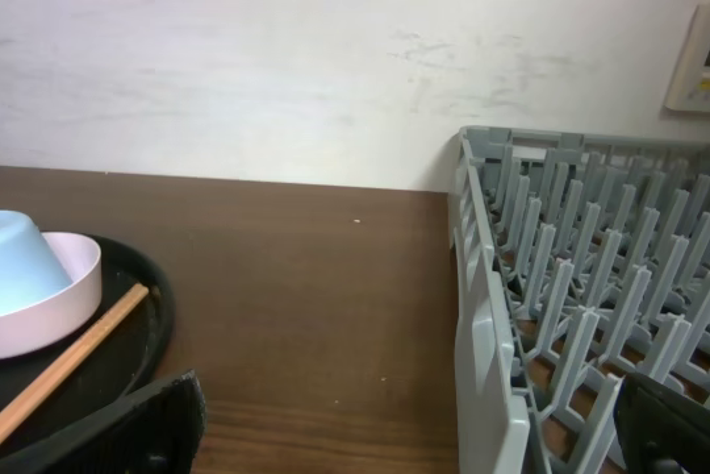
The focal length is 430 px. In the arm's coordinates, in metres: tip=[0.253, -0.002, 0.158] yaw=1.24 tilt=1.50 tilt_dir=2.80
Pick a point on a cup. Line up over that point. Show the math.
Cup: pixel (26, 271)
Where the gripper would land: below the picture
Offset right in the picture: about -0.263 m
Offset up in the picture: about 0.184 m
Picture right, in the arm's axes = (cos(yaw), sin(yaw)) = (cos(1.24), sin(1.24)) = (0.325, 0.946)
Picture up, in the arm's axes = (-sin(yaw), cos(yaw)) = (-0.946, 0.325)
Move = offset right * picture right + offset up * picture up = -0.263 * (0.325, 0.946) + 0.184 * (-0.946, 0.325) = (-0.260, -0.189) m
New position = tip + move = (0.253, -0.002) + (-0.260, -0.189) = (-0.007, -0.191) m
Length of the move = sqrt((-0.260)^2 + (-0.189)^2) = 0.321 m
Already lined up (within 0.02 m)? 0.321 >= 0.02, so no
